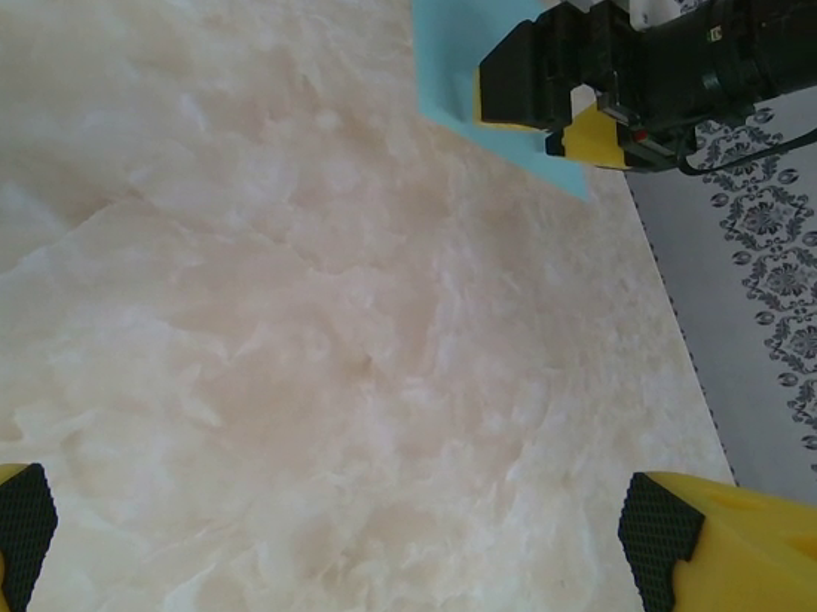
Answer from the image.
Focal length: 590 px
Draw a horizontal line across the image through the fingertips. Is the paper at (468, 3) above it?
Yes.
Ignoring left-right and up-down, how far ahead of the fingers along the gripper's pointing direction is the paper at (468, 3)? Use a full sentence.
Moving straight along its axis, the tool tip reaches the level of the paper after 425 mm.
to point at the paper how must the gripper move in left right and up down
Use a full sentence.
Along its own axes, the gripper should go toward the paper by 101 mm right and 70 mm up.
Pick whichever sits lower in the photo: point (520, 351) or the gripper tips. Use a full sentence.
In the photo, the gripper tips appear lower than point (520, 351).
